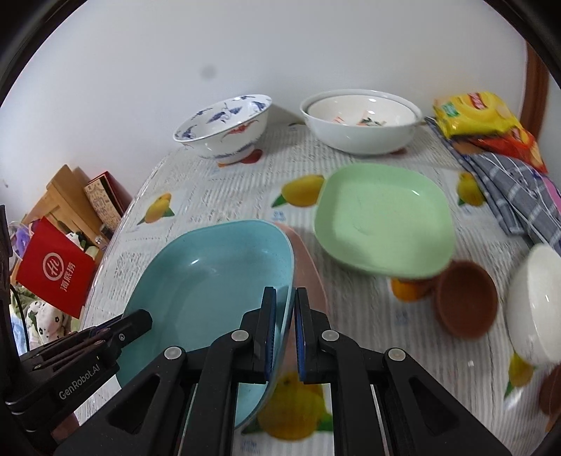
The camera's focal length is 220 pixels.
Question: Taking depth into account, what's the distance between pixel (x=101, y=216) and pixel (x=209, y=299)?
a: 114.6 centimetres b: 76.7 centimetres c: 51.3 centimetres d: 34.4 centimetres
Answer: b

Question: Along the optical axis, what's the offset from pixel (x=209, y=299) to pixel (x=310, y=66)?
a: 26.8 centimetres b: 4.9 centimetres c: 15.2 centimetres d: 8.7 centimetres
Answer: c

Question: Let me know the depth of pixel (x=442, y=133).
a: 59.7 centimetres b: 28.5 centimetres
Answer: b

